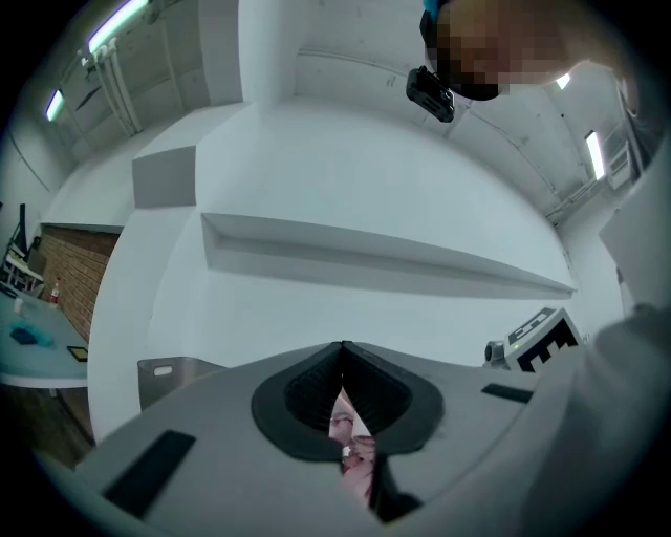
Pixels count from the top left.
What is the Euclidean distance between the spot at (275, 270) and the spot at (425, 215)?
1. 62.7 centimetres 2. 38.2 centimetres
1. 62.7 centimetres
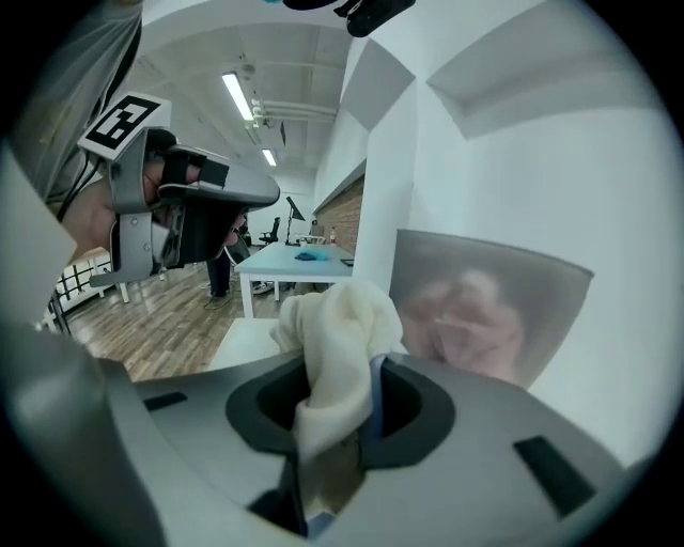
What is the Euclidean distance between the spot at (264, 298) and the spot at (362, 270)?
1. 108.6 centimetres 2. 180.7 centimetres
2. 180.7 centimetres
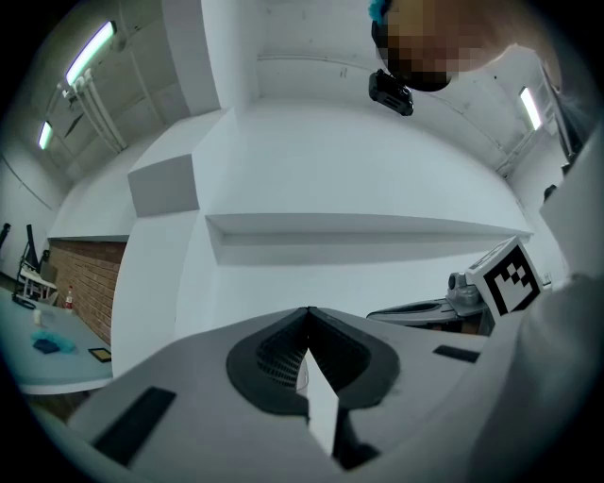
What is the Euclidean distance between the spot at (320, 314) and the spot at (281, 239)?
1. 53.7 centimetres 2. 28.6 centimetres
1. 53.7 centimetres
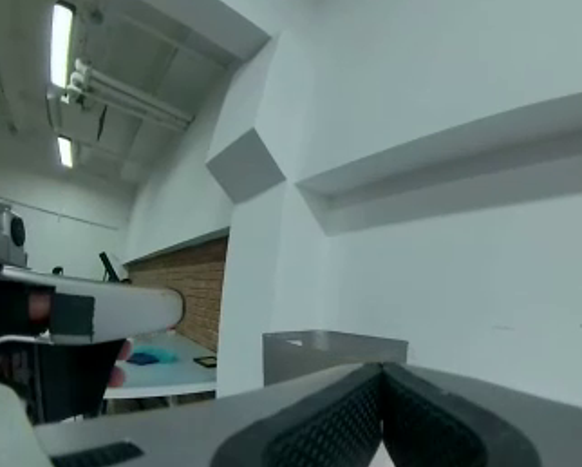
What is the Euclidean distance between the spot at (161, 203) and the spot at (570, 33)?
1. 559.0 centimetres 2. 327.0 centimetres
2. 327.0 centimetres
